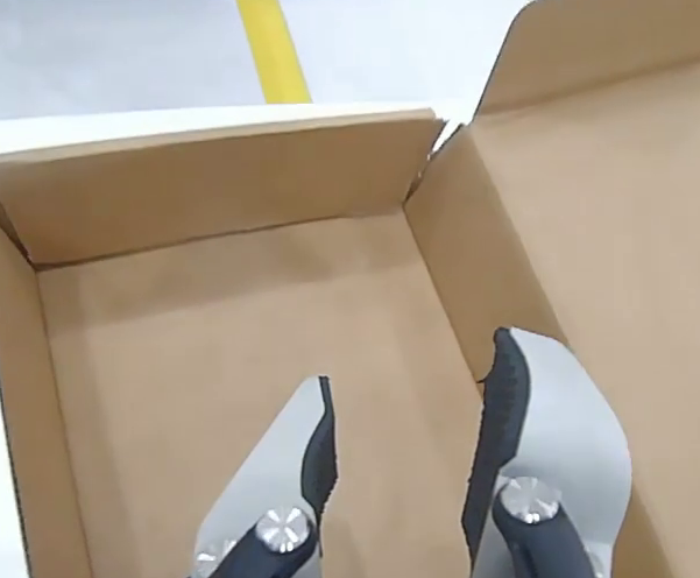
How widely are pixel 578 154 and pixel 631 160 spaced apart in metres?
0.027

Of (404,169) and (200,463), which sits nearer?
(200,463)

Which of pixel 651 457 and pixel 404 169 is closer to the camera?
pixel 651 457

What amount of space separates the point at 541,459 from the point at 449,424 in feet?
0.623

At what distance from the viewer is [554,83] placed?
0.932ft

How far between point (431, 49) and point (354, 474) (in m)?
1.280

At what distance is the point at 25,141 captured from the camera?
320mm

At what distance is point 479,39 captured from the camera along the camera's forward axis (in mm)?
1403

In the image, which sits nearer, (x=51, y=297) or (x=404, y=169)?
(x=51, y=297)

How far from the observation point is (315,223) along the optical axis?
0.320 m

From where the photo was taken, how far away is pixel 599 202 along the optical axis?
265 millimetres

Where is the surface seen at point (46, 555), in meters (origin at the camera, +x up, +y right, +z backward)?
(-0.088, -0.102, -0.178)

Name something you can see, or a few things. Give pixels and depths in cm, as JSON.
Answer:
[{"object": "open brown cardboard box", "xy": [186, 311], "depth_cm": 28.2}]

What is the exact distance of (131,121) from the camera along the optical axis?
320 millimetres

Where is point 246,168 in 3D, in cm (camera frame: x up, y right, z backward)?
(5.5, -4.9, -27.4)

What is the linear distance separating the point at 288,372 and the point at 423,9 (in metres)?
1.358

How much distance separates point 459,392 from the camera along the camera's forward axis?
0.282 m

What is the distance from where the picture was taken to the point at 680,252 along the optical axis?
0.250 meters
